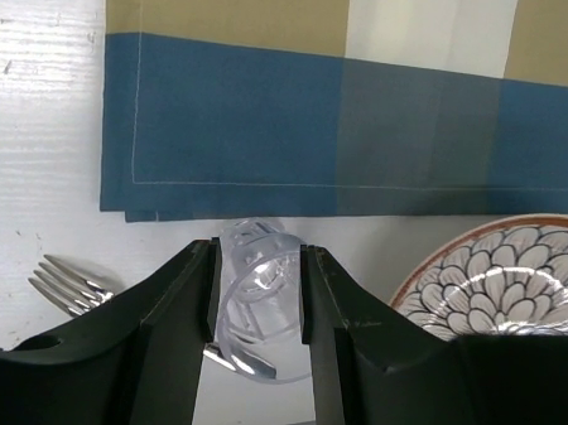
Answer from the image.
point <350, 317> depth from viewpoint (mm): 89
point <8, 81> distance from point <404, 198> (mm): 279
distant one of point <347, 286>, point <266, 331>: point <266, 331>
measured distance point <347, 286> to point <1, 259> (mm): 273
range to point <8, 81> (mm): 276
greater camera distance (point <404, 198>, point <1, 259>): point <404, 198>
